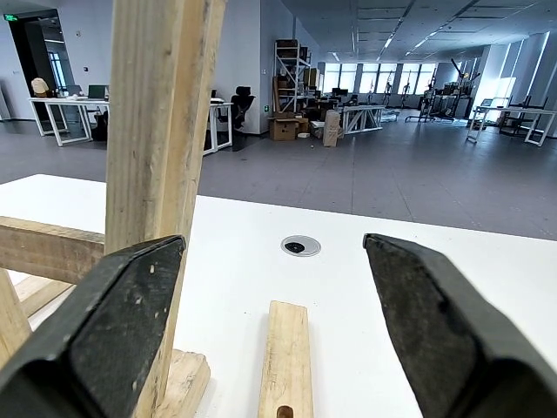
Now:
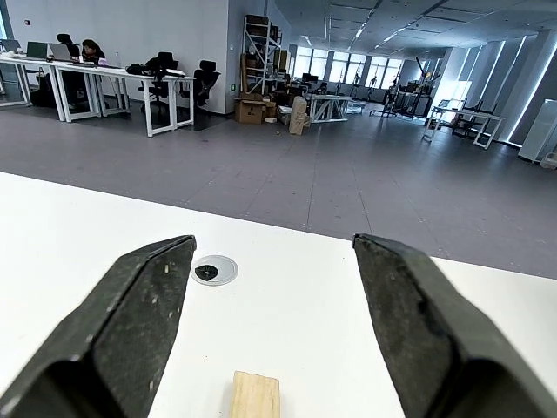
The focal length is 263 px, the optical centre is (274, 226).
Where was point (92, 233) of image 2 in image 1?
[192, 223]
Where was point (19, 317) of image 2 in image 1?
hidden
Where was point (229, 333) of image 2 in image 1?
[328, 291]
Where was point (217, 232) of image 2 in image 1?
[293, 219]
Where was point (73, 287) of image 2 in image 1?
[191, 260]
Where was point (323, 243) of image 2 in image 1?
[393, 224]
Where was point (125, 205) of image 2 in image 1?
[211, 202]
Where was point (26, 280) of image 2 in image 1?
hidden
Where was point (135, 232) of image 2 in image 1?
[225, 221]
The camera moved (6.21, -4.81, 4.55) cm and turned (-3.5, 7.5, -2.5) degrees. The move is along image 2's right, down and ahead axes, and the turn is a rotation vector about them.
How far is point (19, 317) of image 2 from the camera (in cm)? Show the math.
Match in image 1: hidden, so can't triangulate
Depth ≈ 24.7 cm
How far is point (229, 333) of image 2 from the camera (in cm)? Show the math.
Match in image 1: (328, 291)
Lens distortion: small
With the camera's turn undone = (328, 291) rotated by (3.5, -7.5, 2.5) degrees = (290, 275)
Disparity in x = 290 - 229 = 61 px
Pixels from centre = 290 - 274 = 16 px
Depth = (focal length * move right - pixels from centre * move ahead) / disparity = (263 * 6.21 - 16 * 4.55) / 61 = (1633.23 - 72.8) / 61 = 1560.43 / 61 = 25.6 cm
